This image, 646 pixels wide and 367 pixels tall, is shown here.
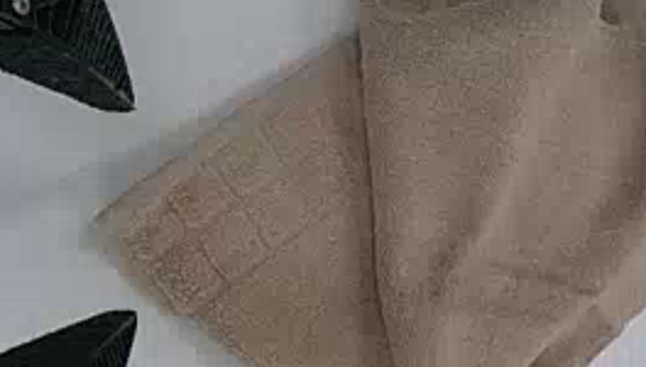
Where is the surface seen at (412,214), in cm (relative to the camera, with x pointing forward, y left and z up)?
(27.5, -4.6, -1.6)

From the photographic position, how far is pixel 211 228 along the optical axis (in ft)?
0.829

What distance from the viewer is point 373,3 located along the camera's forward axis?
0.907 ft

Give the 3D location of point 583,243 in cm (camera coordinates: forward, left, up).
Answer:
(31.2, -15.5, -3.6)

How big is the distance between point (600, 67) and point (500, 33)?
0.082 meters

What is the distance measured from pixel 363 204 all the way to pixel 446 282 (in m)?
0.063

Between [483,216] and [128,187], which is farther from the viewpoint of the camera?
[483,216]

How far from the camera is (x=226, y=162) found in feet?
0.838

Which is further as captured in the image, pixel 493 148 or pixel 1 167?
pixel 493 148

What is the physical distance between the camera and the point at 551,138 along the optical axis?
0.299 m

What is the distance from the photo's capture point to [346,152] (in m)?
0.279

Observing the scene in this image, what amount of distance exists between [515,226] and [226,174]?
16.6 centimetres

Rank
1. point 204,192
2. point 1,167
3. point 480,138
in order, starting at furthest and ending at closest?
point 480,138, point 204,192, point 1,167

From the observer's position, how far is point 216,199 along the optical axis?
254 mm

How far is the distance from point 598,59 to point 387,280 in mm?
173

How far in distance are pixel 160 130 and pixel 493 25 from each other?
0.548 feet

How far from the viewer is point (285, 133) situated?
267 millimetres

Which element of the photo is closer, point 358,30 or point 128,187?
point 128,187

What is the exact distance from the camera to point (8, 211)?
0.721 ft

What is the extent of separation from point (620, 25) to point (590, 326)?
194 millimetres

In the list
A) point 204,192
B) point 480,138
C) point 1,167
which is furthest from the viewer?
point 480,138

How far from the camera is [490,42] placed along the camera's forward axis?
0.263 metres

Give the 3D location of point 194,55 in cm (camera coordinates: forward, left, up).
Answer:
(24.7, 5.9, 5.9)
